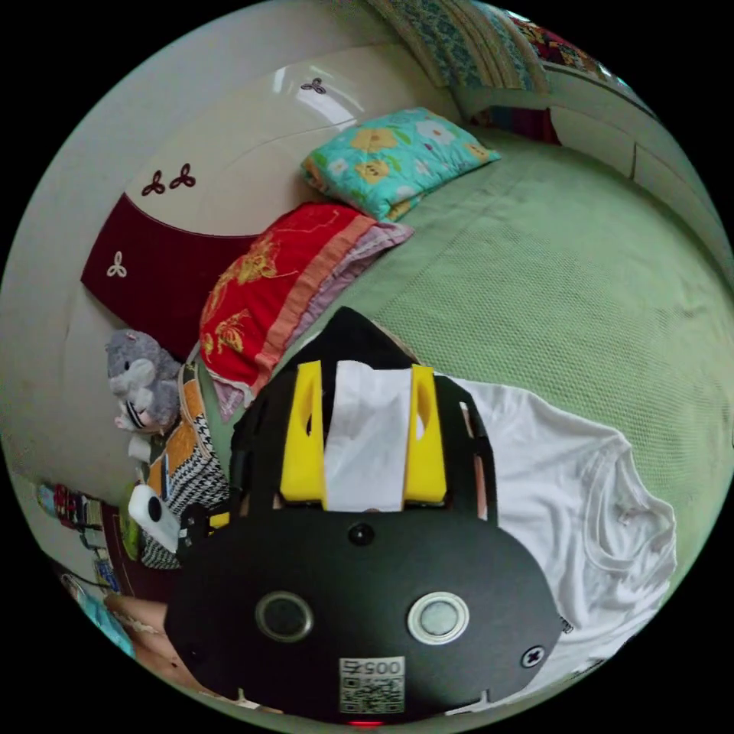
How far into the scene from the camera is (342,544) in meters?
0.042

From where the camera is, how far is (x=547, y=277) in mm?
287

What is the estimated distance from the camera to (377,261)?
48.1 cm

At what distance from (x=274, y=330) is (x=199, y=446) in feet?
1.540

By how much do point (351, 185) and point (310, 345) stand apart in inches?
18.50

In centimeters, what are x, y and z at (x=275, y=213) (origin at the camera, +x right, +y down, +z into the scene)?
(-32.8, -54.0, 57.8)

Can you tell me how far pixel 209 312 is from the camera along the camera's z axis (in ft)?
1.614

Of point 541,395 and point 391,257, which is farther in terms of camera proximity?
point 391,257

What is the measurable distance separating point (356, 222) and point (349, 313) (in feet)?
0.980

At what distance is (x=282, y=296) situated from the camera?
18.36 inches

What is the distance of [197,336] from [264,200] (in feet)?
1.829

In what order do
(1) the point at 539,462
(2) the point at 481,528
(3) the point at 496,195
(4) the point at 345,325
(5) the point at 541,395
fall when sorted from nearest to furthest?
(2) the point at 481,528 < (1) the point at 539,462 < (5) the point at 541,395 < (4) the point at 345,325 < (3) the point at 496,195

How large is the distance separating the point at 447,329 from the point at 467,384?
0.383ft

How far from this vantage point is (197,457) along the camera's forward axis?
526 millimetres

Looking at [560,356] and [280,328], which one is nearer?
[560,356]

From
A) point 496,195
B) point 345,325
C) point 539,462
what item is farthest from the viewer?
point 496,195

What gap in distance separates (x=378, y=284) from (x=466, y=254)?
0.203m

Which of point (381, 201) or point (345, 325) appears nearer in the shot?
point (345, 325)

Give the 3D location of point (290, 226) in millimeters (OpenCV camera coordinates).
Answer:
(-223, -402, 495)

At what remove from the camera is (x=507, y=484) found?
21.3 centimetres

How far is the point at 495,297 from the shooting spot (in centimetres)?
32.4

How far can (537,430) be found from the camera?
0.715 ft

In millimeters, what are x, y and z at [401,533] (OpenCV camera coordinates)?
(8, 41, 45)
